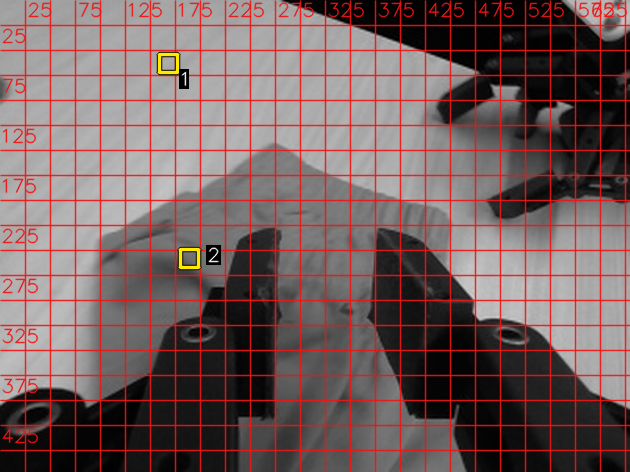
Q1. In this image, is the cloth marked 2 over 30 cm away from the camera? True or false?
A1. false

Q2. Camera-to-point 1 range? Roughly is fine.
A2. 32 cm

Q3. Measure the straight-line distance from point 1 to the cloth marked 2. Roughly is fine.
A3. 18 cm

